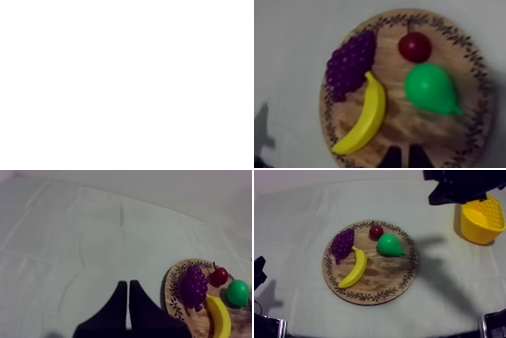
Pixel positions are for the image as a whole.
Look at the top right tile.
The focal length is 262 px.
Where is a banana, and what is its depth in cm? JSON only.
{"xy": [363, 115], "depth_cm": 39.8}
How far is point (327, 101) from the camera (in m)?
0.458
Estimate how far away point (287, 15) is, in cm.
54.3
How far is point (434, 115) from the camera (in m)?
0.389
